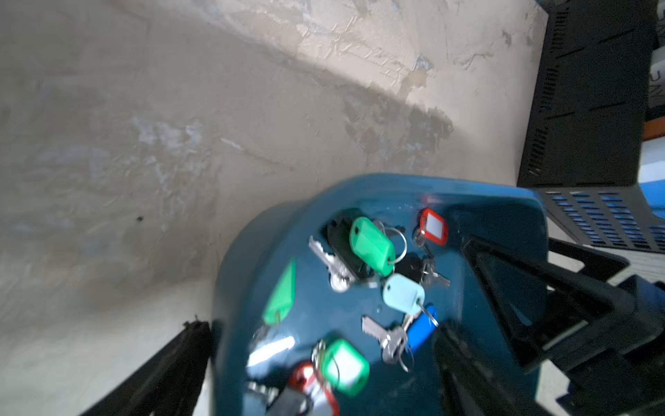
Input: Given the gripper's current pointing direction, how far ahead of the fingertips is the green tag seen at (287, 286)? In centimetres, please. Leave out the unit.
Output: 3.5
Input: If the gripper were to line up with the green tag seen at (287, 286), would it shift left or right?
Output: left
